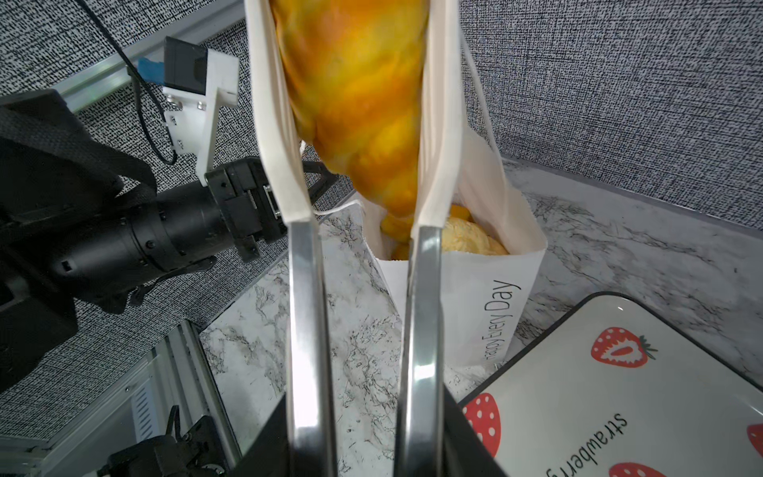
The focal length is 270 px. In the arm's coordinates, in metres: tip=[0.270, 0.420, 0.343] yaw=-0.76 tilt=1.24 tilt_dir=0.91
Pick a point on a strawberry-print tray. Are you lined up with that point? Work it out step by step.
Strawberry-print tray: pixel (613, 400)
Spot straight below the gripper: (449, 469)
Error right in the picture ≈ 0.199 m
Error up in the picture ≈ 0.056 m
Picture right, in the arm's axes = (cos(yaw), sin(yaw)) = (cos(-0.76), sin(-0.76)) = (0.725, -0.689)
Picture up, in the arm's axes = (-sin(yaw), cos(yaw)) = (0.689, 0.725)
Move = error right × picture right + error up × picture up = 0.199 × (0.725, -0.689) + 0.056 × (0.689, 0.725) = (0.183, -0.097) m
New position = tip + move = (0.270, 0.420) + (0.183, -0.097) = (0.453, 0.323) m
Distance to move = √(0.183² + (-0.097)²) = 0.207 m
Lined up (within 0.02 m)? 0.207 ≥ 0.02, so no
